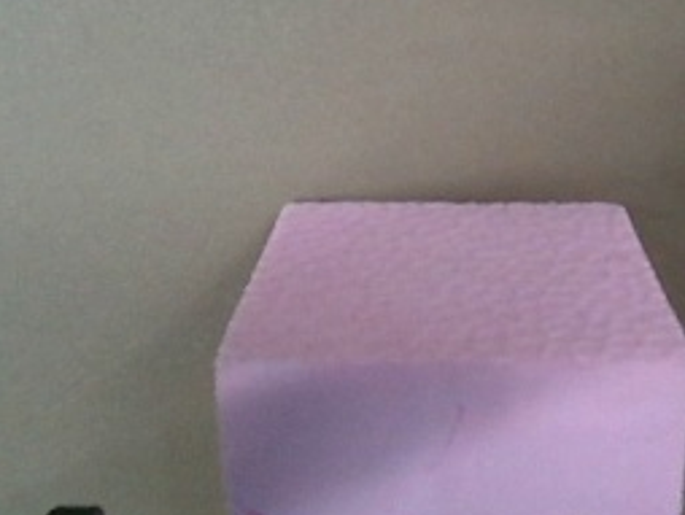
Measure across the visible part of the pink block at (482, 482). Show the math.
Real size ≈ 5.7 cm
Opposite edges: (227, 482), (680, 482)
Apparent size = 680 - 227 = 453 px
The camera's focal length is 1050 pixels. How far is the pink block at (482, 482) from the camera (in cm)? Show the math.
Distance = focal length · real size / apparent size = 1050 · 5.7 / 453 = 13.2 cm
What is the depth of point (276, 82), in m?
0.177
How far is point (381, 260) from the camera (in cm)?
15.8
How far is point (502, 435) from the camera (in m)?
0.130
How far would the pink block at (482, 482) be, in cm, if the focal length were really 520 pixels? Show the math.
Distance = focal length · real size / apparent size = 520 · 5.7 / 453 = 6.5 cm
